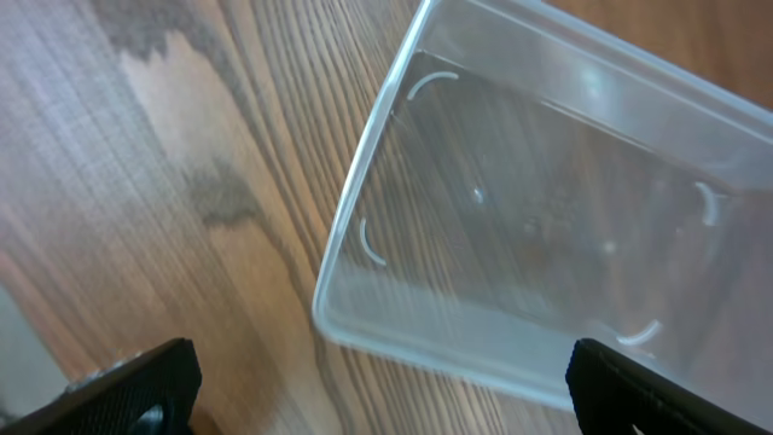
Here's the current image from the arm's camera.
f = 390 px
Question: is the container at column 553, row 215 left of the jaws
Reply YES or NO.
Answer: NO.

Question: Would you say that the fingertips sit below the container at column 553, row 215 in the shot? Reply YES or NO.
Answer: YES.

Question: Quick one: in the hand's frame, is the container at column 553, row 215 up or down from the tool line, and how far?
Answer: 60 millimeters down.

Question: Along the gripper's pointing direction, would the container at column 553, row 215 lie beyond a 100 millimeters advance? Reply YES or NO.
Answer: YES.

